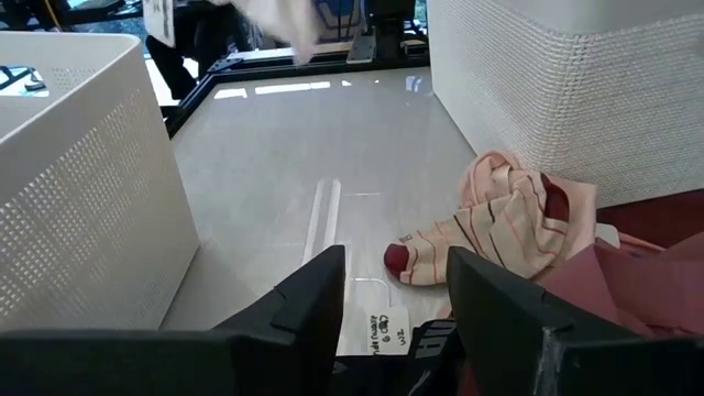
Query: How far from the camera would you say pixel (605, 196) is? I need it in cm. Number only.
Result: 33.4
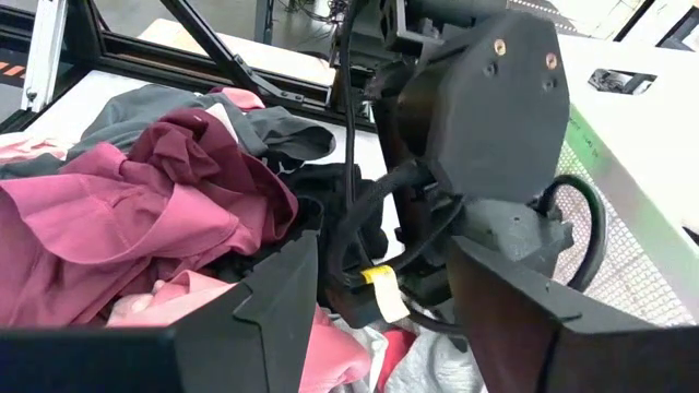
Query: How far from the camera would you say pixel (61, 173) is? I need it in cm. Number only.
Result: 24.7
